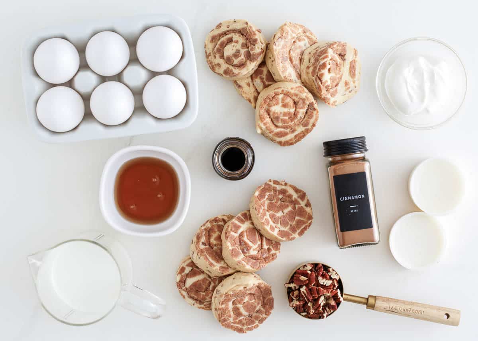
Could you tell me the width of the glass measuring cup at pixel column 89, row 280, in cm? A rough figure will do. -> about 9 cm
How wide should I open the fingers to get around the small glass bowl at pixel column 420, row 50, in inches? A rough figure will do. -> about 4 in
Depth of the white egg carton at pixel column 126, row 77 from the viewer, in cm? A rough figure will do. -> about 60 cm
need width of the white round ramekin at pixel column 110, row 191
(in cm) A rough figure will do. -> about 9 cm
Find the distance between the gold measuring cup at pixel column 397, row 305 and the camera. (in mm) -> about 647 mm
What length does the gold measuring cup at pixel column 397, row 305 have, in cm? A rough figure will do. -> about 18 cm
